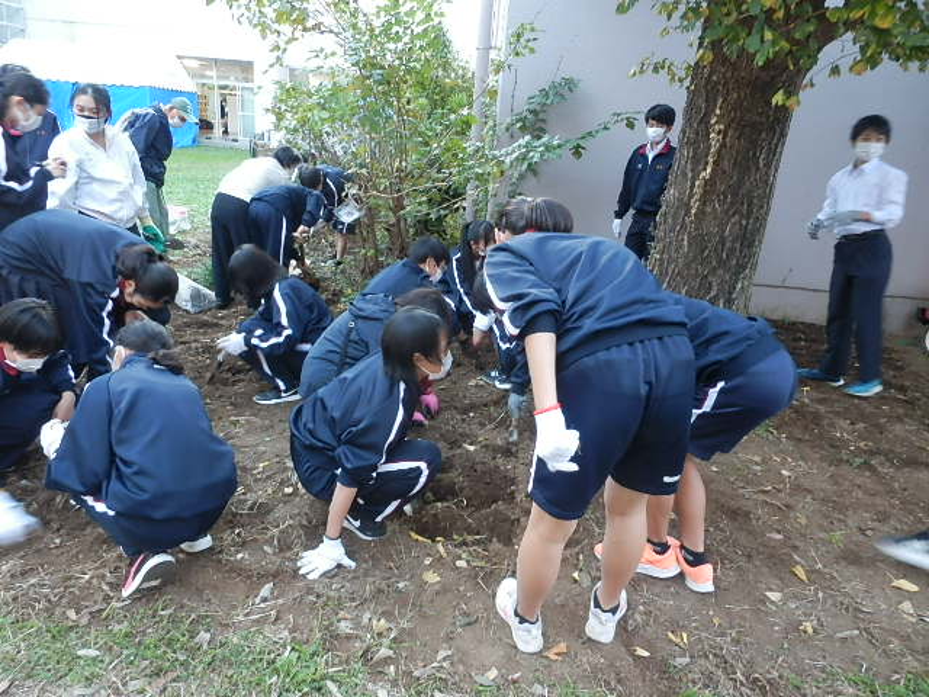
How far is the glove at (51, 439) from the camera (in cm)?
222.5
